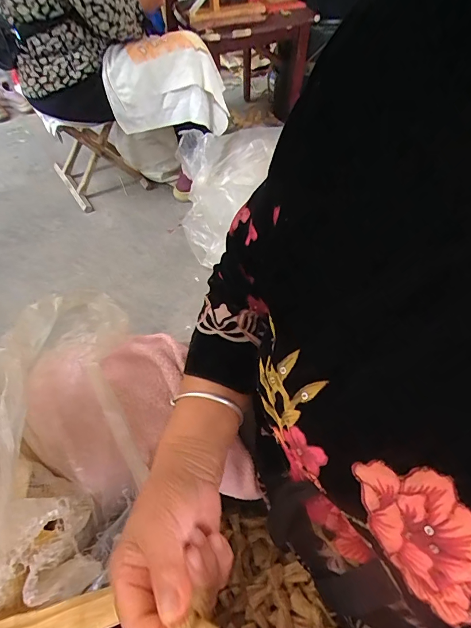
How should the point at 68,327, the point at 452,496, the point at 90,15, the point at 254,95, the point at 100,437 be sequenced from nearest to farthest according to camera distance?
1. the point at 452,496
2. the point at 100,437
3. the point at 68,327
4. the point at 90,15
5. the point at 254,95

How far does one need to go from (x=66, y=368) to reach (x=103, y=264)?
83.3 cm

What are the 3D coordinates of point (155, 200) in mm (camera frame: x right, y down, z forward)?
(-275, -395, 1348)

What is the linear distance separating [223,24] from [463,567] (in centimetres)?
139.0

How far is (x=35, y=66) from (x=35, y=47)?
43 millimetres

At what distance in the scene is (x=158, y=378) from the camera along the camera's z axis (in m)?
0.43

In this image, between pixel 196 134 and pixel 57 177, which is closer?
pixel 196 134

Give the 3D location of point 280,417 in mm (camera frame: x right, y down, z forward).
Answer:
(30, 70, 266)

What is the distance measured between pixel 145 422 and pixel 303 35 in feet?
4.51

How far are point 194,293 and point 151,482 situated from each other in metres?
0.86

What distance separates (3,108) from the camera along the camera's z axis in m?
1.75

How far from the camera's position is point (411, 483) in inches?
7.96

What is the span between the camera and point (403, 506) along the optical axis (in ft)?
0.68

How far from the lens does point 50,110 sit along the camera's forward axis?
1.09m

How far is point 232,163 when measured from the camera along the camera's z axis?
1113 millimetres

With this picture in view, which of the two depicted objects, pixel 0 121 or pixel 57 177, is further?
pixel 0 121

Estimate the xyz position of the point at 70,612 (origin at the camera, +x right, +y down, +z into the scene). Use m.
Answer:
(-0.131, 0.237, 0.309)

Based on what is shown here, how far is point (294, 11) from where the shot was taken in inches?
49.46

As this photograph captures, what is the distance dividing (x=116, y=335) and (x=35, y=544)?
0.21 meters

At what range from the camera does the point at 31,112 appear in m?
1.71

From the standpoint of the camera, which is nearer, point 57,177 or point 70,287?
point 70,287

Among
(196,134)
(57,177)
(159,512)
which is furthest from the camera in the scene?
(57,177)

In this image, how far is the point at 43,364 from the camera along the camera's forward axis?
16.90 inches
